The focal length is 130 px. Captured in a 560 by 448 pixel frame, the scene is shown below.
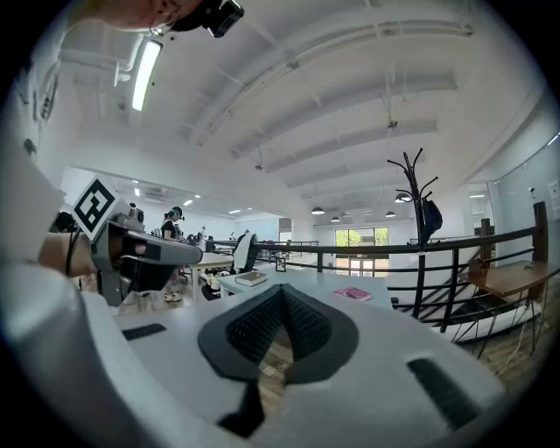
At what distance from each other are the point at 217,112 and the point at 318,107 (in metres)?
2.043

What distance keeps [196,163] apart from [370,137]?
4.728 m

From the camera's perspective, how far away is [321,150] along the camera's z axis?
3.646 meters

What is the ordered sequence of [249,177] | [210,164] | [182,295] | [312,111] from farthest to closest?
[249,177]
[210,164]
[312,111]
[182,295]

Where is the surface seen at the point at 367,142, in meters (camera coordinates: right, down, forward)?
(2.320, -2.087, 2.881)

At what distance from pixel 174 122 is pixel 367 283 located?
14.168 feet

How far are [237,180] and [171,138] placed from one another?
89.26 inches

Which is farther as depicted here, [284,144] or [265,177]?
[265,177]

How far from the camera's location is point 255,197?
15.354 feet

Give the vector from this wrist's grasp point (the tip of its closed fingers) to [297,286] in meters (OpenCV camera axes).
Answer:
(0.127, 0.442, 0.803)

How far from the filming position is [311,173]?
202.88 inches

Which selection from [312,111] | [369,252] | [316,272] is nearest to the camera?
[369,252]

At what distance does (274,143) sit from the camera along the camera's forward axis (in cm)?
352.9

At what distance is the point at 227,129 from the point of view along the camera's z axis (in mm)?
2732

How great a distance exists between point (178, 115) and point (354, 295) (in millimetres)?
3959

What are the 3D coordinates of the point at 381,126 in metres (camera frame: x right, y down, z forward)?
(2.524, -2.350, 2.426)

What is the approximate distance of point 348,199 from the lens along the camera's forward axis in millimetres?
6429

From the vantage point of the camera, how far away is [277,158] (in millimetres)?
4311

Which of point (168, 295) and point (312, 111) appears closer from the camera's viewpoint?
point (168, 295)

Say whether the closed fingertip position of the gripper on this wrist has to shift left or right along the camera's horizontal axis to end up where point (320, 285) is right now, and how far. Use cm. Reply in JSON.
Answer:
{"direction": "right", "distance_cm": 29.9}

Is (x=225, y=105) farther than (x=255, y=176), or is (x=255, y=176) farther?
(x=255, y=176)

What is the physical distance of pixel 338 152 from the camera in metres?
3.707

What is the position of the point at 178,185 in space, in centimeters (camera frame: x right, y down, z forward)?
(-252.7, -85.1, 271.4)

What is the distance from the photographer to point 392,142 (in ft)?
9.005

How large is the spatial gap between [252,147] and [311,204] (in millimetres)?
4948

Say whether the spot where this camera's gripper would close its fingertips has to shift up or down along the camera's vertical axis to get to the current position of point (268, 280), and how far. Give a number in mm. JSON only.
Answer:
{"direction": "down", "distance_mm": 461}

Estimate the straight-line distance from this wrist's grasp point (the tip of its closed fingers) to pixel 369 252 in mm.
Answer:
1374
